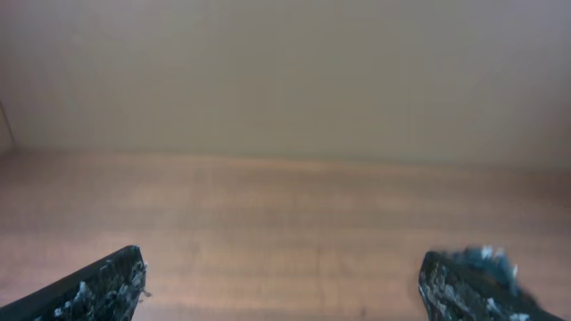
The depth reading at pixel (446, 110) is 631 mm.
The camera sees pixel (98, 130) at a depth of 628 mm.
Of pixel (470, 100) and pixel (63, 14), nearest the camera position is pixel (63, 14).
